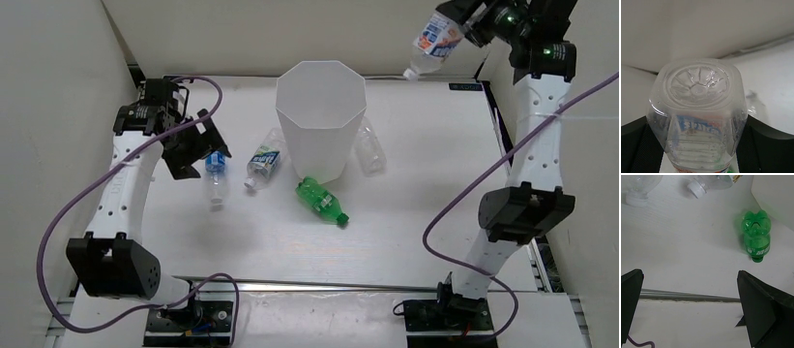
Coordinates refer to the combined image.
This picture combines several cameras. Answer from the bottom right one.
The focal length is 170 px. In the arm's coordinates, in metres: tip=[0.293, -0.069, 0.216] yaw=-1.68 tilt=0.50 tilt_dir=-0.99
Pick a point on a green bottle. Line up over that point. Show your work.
Green bottle: pixel (756, 233)
Going straight down, the gripper lands at: (649, 206)
Gap right in the picture: about 0.205 m
Gap up in the picture: about -0.064 m
Picture right, in the arm's axes = (cos(yaw), sin(yaw)) = (cos(-1.68), sin(-1.68)) = (-0.109, -0.994)
Picture up, in the arm's axes = (-sin(yaw), cos(yaw)) = (0.994, -0.109)
Move = gap right * picture right + gap up * picture up = 0.205 * (-0.109, -0.994) + (-0.064) * (0.994, -0.109) = (-0.086, -0.197) m
New position = tip + move = (0.293, -0.069) + (-0.086, -0.197) = (0.207, -0.266) m
Length of the move = sqrt((-0.086)^2 + (-0.197)^2) = 0.215 m
Lined up before the move (within 0.02 m)? 0.215 >= 0.02, so no
